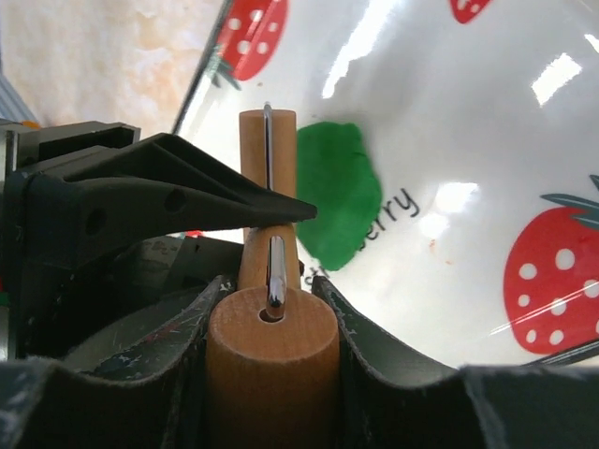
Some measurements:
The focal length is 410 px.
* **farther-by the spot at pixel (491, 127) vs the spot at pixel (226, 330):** 0.10 m
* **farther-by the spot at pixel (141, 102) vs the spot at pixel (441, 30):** 0.18 m
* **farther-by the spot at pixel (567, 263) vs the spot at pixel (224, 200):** 0.03 m
